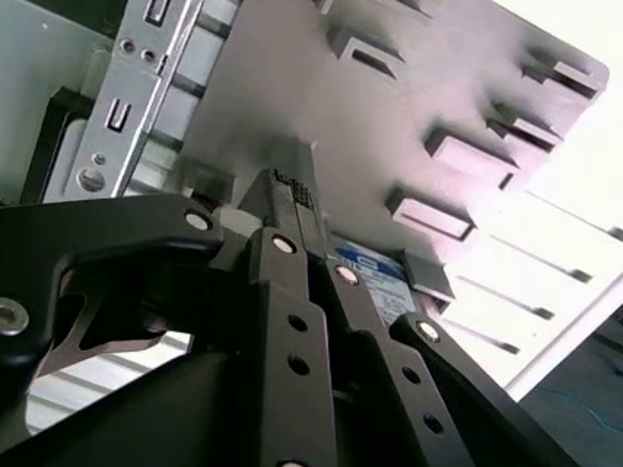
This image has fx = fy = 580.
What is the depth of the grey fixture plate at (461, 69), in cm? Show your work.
Actual size ~ 21.0 cm
Edges: (232, 31), (524, 182)
Apparent size = sqrt((524 - 232)**2 + (182 - 31)**2) = 329 px
Depth = focal length * actual size / apparent size = 580 * 21.0 / 329 = 37.0 cm
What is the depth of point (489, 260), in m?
0.42
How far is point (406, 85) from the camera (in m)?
0.35
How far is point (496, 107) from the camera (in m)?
0.35
